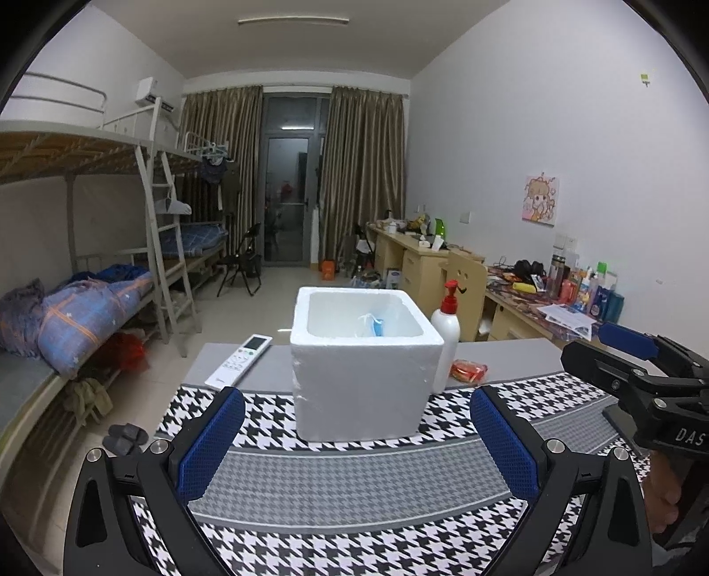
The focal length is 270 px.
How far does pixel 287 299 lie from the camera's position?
283.4 centimetres

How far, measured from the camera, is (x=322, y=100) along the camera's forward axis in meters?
3.11

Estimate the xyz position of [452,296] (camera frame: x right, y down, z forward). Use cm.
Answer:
(15.2, -1.9, 41.7)

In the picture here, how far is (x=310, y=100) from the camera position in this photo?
3094 millimetres

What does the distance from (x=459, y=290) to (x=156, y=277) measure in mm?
1947

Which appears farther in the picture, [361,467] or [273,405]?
[273,405]

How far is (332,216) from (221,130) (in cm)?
211.3

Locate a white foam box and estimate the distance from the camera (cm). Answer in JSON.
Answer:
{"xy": [364, 368], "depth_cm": 29.7}

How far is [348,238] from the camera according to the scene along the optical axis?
11.322 feet

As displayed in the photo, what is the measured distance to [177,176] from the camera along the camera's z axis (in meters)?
2.96

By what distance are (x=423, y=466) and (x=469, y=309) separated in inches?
41.94

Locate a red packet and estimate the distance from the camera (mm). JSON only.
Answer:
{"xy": [469, 370], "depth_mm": 492}

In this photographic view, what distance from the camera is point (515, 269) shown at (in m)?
1.36

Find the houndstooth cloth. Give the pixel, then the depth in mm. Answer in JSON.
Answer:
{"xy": [355, 492], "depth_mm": 271}

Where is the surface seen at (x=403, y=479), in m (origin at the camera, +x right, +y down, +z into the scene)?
(0.058, 0.215, 0.293)

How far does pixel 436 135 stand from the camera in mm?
2602

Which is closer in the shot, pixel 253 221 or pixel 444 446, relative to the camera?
pixel 444 446

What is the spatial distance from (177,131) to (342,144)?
2494mm

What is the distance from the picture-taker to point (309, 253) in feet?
12.94

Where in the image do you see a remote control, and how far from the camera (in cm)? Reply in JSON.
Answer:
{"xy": [239, 361], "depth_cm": 46.5}

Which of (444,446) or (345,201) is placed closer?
(444,446)
